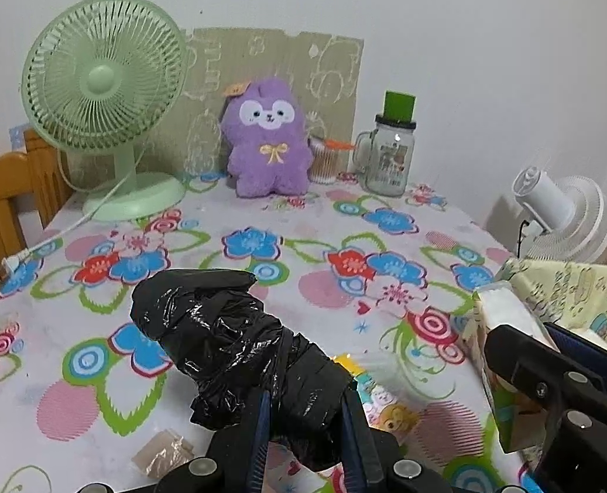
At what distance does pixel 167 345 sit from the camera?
125mm

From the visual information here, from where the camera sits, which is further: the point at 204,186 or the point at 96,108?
the point at 204,186

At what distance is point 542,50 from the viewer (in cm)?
67.2

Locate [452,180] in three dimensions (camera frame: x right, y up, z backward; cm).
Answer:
(35.6, 17.0, -81.4)

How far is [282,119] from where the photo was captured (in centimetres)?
56.7

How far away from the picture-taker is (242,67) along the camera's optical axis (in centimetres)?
59.3

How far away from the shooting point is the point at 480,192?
0.850 meters

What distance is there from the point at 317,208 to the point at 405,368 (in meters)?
0.322

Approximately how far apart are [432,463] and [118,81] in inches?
19.30

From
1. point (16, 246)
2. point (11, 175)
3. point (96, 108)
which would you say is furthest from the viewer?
point (16, 246)

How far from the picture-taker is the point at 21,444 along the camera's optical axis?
0.171m

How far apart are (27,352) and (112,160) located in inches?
17.77

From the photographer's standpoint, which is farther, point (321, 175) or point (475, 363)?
point (321, 175)

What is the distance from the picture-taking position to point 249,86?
1.914 feet

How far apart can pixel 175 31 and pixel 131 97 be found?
0.099 metres

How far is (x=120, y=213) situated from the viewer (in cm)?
47.9

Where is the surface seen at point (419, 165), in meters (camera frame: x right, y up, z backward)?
(0.259, 0.190, -0.777)

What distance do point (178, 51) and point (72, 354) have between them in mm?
367

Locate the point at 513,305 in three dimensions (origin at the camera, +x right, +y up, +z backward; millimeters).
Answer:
(95, -23, -142)

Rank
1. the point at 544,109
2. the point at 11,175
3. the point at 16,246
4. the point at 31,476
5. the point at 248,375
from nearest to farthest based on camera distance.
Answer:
the point at 248,375 → the point at 31,476 → the point at 11,175 → the point at 16,246 → the point at 544,109

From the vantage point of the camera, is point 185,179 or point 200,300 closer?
point 200,300

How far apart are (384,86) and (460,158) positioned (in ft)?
0.865

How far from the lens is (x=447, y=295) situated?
37.7cm
